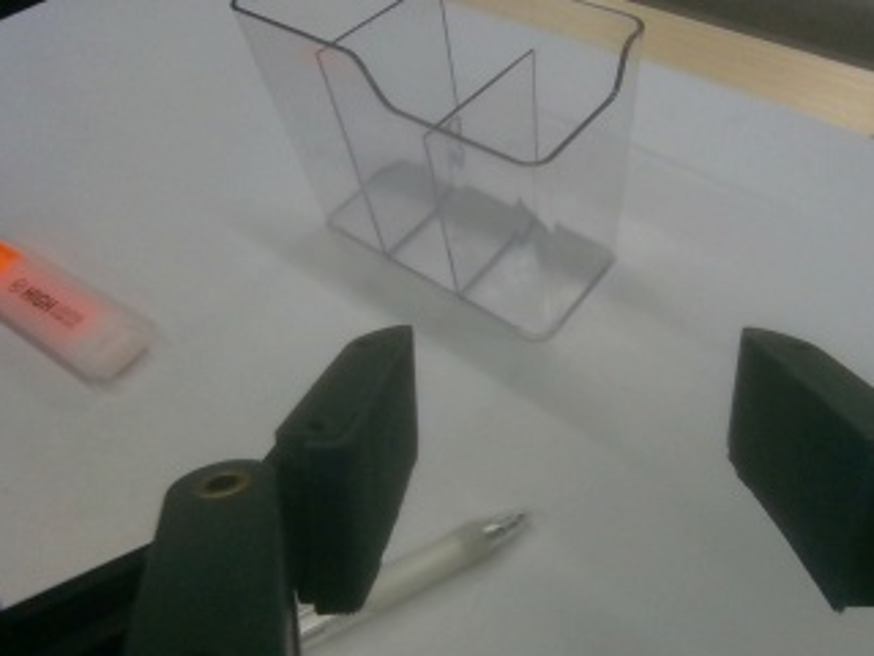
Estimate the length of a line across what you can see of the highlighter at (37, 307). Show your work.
Physical size ≈ 3.0 cm
Opposite edges: (21, 332), (62, 270)
Size in the image = √((62 − 21)² + (332 − 270)²) = 74 px
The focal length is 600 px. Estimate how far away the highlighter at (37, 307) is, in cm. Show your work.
Distance = focal length × physical size ÷ size in the image = 600 × 3.0 ÷ 74 = 24.3 cm
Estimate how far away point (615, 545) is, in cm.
18.8
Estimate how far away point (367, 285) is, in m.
0.257
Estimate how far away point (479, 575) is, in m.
0.184
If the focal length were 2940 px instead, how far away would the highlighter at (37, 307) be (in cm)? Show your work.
Distance = focal length × physical size ÷ size in the image = 2940 × 3.0 ÷ 74 = 119.2 cm
